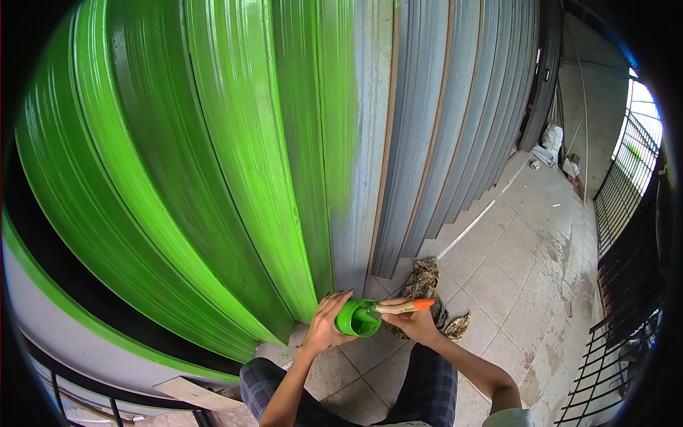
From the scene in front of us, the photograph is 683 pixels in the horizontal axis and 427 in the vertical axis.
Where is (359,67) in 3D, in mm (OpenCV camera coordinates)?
(28, -215, 251)

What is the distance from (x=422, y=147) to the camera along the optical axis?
440 mm

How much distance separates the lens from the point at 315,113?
290mm

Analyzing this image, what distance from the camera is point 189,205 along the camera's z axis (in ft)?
0.738

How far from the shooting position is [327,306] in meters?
0.425

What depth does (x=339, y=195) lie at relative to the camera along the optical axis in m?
0.421

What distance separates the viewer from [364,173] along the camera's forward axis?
0.389m

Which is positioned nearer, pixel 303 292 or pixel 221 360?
pixel 303 292

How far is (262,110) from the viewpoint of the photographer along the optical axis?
20.3cm

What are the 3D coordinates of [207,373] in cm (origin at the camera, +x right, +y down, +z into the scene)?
(-36.8, 42.4, 41.8)

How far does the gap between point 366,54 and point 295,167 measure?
191 millimetres

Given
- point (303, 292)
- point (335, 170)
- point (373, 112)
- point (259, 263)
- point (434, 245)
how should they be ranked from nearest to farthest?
point (373, 112) → point (335, 170) → point (259, 263) → point (303, 292) → point (434, 245)

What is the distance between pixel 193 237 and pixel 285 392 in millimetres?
334

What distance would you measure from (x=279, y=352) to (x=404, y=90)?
0.854 metres

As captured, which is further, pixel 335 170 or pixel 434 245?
pixel 434 245

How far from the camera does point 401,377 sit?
0.618 m

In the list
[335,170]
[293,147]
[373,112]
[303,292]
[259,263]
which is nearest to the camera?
[293,147]

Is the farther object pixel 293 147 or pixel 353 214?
pixel 353 214

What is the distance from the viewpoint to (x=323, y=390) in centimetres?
59.1

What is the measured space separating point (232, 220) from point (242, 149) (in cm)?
12.9

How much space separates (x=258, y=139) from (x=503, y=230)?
4.462 feet

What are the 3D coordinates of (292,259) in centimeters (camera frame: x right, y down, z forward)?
(-9.0, 7.3, 40.9)

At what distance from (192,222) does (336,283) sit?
49.1 centimetres
